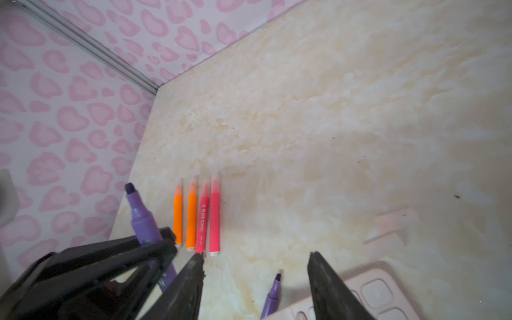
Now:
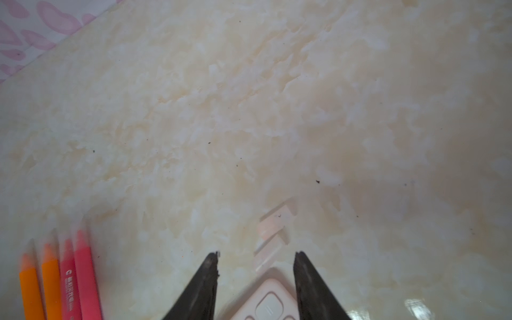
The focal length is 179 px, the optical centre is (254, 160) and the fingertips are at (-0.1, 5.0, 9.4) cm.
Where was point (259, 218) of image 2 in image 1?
[376, 213]
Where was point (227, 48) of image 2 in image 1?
[367, 59]
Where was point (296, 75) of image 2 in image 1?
[448, 88]
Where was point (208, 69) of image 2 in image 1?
[344, 76]
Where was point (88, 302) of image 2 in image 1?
[212, 231]
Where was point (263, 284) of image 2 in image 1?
[371, 271]
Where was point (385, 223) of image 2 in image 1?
out of view
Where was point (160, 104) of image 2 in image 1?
[293, 100]
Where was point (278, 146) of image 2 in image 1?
[411, 152]
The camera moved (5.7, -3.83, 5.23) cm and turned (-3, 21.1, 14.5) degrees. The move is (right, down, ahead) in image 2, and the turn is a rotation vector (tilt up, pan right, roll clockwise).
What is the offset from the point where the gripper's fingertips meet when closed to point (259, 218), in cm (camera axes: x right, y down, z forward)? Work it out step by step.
In image 1: (376, 213)
Lens distortion: small
Without the rotation = (376, 213) rotated by (3, -21.1, -14.5) degrees = (302, 176)
Disparity in x = 302 - 259 = 43 px
Pixels from centre = 302 - 254 = 48 px
Depth = (focal length × move right - pixels from centre × move ahead) / disparity = (179 × 5.7 - 48 × 5.23) / 43 = (1020.3 - 251.04) / 43 = 769.26 / 43 = 17.9 cm
Right of the camera ≈ 0.5 cm
Down from the camera ≈ 5.4 cm
Offset = (right, down, depth) - fingertips = (0.5, 5.4, 17.9) - (-0.1, 5.0, 9.4) = (0.6, 0.4, 8.5) cm
Between the fingers? no
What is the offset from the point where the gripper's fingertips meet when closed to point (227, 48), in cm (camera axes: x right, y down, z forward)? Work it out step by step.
In image 1: (367, 59)
Lens distortion: small
Without the rotation = (367, 59) rotated by (3, -21.1, -14.5) degrees = (266, 44)
Disparity in x = 266 - 227 = 39 px
Pixels from centre = 266 - 254 = 12 px
Depth = (focal length × move right - pixels from centre × move ahead) / disparity = (179 × 5.7 - 12 × 5.23) / 39 = (1020.3 - 62.76) / 39 = 957.54 / 39 = 24.6 cm
Right of the camera ≈ -3.8 cm
Down from the camera ≈ -14.4 cm
Offset = (right, down, depth) - fingertips = (-3.8, -14.4, 24.6) - (-0.1, 5.0, 9.4) = (-3.7, -19.4, 15.2) cm
Between the fingers? no
